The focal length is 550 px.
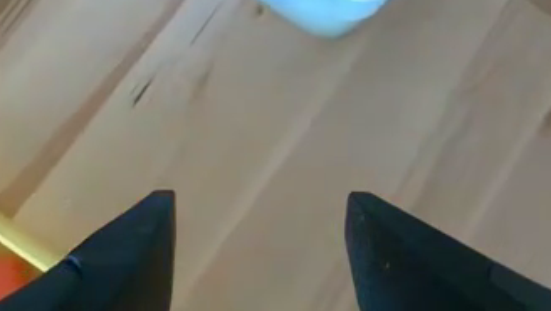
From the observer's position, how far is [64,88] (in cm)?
26.3

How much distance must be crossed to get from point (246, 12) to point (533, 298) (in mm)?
229

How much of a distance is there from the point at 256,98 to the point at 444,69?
3.74 inches

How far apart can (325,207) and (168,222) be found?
17.7 centimetres

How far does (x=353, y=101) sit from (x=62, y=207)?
150mm

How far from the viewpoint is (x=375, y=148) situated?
26.9 centimetres

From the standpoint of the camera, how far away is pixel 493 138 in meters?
0.274

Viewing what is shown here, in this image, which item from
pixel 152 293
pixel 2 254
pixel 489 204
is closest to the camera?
pixel 152 293

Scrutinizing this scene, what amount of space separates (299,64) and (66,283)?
8.64 inches

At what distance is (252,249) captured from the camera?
258 millimetres

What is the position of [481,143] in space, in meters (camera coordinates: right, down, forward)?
(0.098, -0.006, 0.274)

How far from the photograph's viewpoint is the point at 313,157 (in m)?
0.267

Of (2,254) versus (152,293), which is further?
(2,254)

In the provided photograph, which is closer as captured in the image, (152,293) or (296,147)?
(152,293)

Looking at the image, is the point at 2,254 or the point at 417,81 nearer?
the point at 2,254

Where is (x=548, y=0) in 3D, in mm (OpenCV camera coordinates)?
(139, -80, 288)

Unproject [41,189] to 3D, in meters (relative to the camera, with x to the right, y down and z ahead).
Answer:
(-0.114, 0.016, 0.254)

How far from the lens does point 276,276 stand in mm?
256

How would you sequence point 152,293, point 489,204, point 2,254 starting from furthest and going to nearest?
point 489,204 → point 2,254 → point 152,293

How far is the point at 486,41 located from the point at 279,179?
0.126 meters

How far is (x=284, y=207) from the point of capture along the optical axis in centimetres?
26.2

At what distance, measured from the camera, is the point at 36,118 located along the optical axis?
25.9 cm

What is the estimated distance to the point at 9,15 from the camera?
0.874ft
